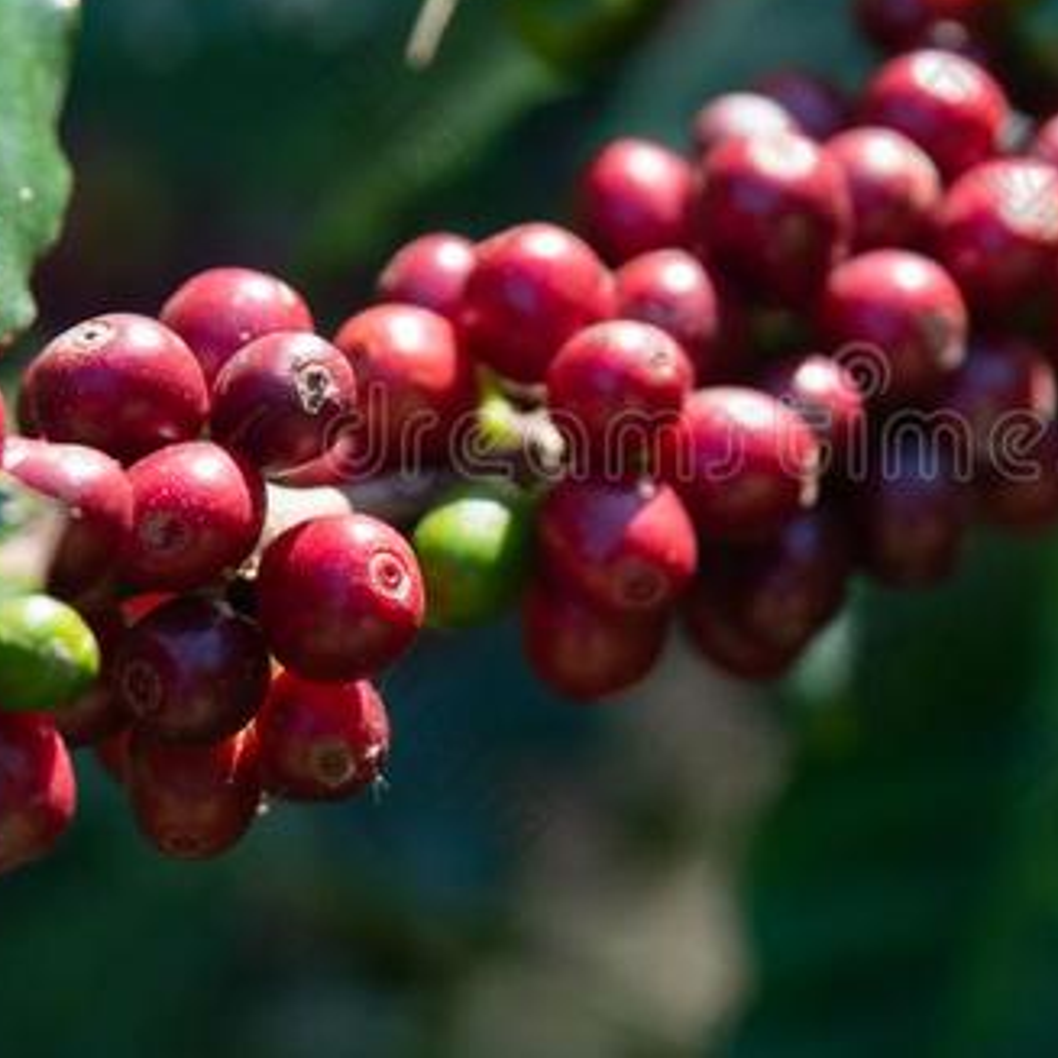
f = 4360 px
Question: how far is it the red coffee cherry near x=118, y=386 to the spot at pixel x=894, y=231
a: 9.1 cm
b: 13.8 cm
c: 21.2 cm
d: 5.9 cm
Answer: a

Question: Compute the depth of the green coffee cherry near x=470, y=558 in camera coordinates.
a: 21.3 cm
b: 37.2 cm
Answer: b

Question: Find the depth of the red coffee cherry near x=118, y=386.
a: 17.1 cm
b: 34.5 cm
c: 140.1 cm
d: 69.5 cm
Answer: b

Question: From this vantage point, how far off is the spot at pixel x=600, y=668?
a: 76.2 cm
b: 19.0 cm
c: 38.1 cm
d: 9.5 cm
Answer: c

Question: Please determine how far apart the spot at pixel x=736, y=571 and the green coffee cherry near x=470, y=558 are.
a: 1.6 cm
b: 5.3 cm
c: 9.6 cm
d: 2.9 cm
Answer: d

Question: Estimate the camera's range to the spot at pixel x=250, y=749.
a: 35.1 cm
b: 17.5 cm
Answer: a

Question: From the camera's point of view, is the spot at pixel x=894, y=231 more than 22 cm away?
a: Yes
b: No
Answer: a

